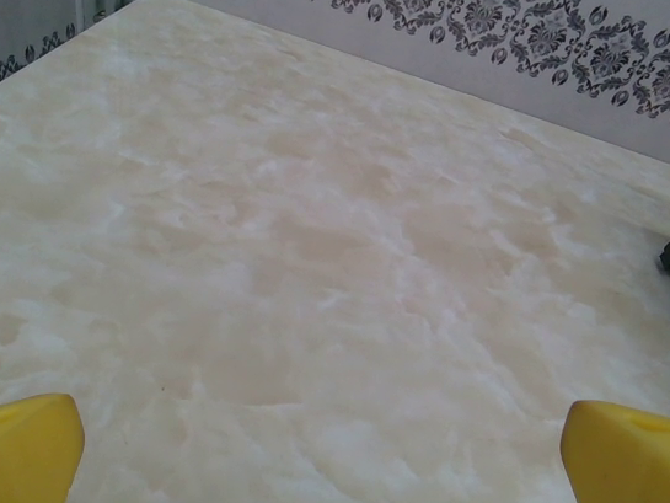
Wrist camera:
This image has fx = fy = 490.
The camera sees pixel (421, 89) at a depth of 18 in.
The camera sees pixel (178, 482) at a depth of 6 in.
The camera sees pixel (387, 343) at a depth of 9 in.
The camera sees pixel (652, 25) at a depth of 16 in.
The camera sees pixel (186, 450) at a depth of 7 in.
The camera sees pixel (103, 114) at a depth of 11 in.
